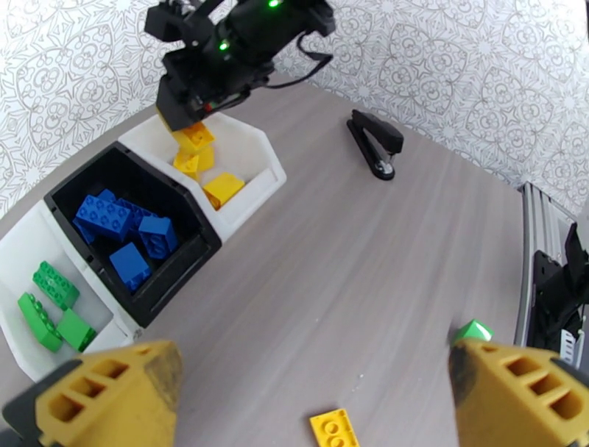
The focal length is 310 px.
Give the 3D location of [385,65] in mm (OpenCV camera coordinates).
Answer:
(163, -314, 586)

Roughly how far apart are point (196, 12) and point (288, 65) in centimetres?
54.0

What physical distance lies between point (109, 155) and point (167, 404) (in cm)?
31.6

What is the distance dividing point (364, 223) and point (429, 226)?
0.315 feet

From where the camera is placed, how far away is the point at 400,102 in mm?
615

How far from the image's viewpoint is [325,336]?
11.07 inches

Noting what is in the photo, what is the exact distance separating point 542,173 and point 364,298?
1.724 feet

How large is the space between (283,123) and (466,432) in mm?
499

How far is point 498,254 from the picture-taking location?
386 mm

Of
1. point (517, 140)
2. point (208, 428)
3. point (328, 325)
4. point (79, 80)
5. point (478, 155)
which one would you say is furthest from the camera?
point (478, 155)

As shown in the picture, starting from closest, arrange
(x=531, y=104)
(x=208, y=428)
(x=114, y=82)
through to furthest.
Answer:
(x=208, y=428) → (x=114, y=82) → (x=531, y=104)

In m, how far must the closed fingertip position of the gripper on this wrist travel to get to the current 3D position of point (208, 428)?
0.198

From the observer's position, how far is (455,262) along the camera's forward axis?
364 millimetres

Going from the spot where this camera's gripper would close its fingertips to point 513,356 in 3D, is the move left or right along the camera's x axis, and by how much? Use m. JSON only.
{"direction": "right", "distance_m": 0.058}

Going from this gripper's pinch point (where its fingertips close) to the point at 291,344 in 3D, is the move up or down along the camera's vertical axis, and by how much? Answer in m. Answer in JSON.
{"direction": "down", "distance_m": 0.075}

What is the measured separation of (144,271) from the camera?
0.845ft

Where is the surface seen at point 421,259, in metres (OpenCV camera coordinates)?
(0.139, 0.056, 0.361)

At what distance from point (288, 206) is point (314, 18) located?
240mm

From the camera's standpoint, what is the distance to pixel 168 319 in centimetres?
26.4

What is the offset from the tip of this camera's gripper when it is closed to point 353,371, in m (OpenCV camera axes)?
(0.039, 0.101, 0.170)

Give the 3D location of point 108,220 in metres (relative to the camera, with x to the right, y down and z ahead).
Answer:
(-0.209, 0.007, 0.269)

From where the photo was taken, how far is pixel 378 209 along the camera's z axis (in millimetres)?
404

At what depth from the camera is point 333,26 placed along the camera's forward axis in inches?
7.47

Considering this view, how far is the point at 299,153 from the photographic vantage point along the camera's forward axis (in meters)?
0.458

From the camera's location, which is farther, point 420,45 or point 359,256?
point 420,45

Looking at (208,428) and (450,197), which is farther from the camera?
(450,197)

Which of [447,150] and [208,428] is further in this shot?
[447,150]
